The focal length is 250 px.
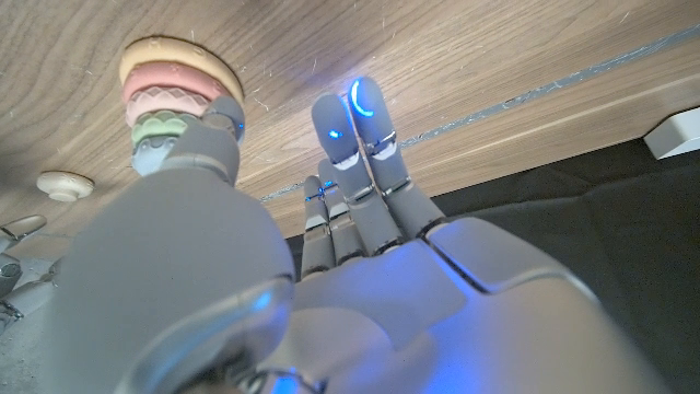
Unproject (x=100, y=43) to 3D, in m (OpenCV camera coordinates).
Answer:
(-0.184, -0.110, 0.184)

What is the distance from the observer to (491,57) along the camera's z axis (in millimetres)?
240

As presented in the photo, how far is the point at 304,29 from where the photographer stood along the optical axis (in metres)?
0.193

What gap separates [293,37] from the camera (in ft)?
0.651

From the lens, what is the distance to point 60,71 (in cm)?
20.0

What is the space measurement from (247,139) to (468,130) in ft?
0.996

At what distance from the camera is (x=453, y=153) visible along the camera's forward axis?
40.5cm

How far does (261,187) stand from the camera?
0.427m

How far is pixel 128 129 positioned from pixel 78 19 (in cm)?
11.9

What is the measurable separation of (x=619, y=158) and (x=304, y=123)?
0.572 meters

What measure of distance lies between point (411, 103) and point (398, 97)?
0.021 metres

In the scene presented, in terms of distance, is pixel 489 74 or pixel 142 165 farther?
pixel 489 74

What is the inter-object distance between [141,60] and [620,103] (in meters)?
0.553

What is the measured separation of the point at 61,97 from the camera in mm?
222

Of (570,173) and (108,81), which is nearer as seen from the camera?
(108,81)

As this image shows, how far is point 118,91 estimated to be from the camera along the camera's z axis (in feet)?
0.730

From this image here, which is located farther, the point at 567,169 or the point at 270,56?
the point at 567,169

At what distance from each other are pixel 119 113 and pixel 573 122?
57.9 centimetres

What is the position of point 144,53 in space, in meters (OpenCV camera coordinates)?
(-0.146, -0.100, 0.179)

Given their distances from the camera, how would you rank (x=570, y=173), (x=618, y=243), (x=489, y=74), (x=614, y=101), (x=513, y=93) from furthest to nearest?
(x=570, y=173)
(x=618, y=243)
(x=614, y=101)
(x=513, y=93)
(x=489, y=74)

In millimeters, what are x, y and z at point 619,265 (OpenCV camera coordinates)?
(450, 94, 401)

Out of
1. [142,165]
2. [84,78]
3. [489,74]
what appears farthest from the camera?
[489,74]

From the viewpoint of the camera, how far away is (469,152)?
16.08 inches
